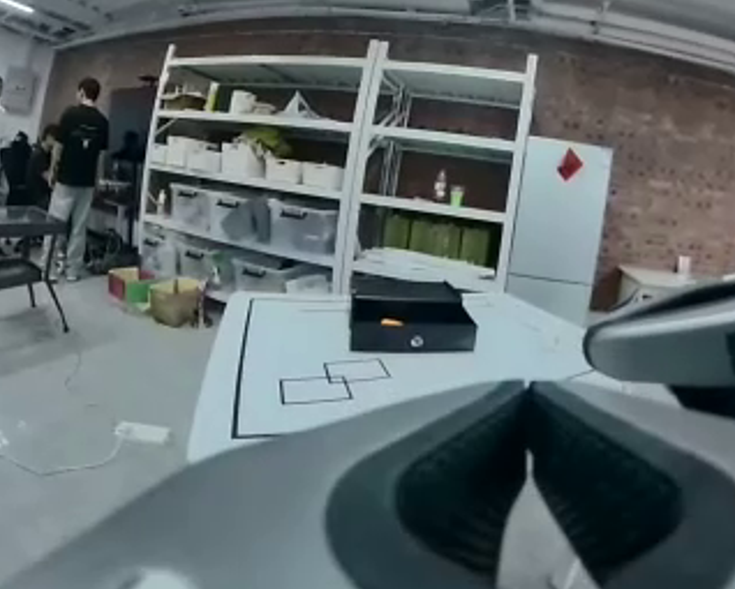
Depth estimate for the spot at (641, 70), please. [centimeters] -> Around 172.8 centimeters.
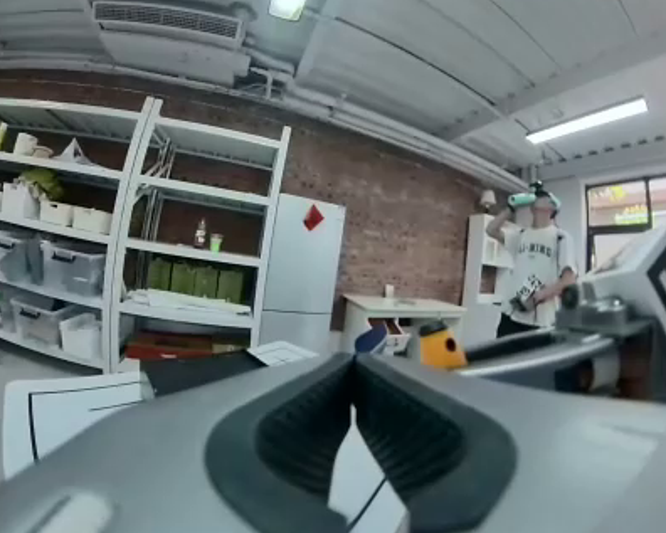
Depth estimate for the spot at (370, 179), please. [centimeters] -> Around 271.1 centimeters.
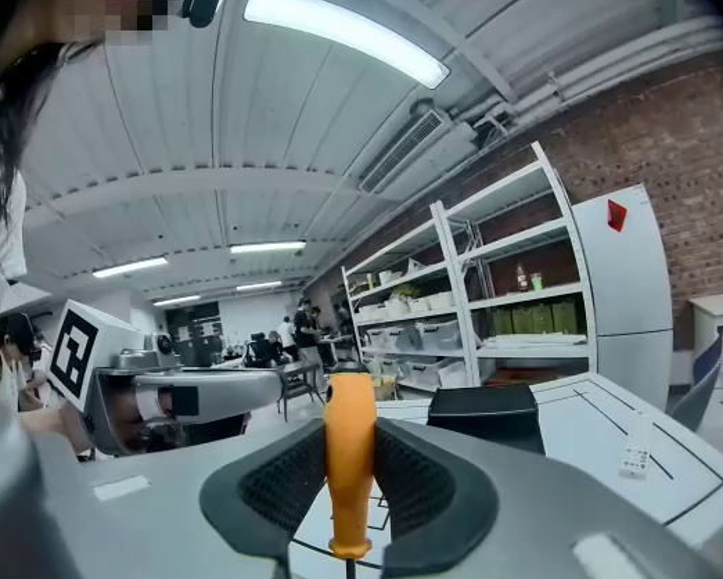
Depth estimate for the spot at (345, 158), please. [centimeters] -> Around 232.9 centimeters.
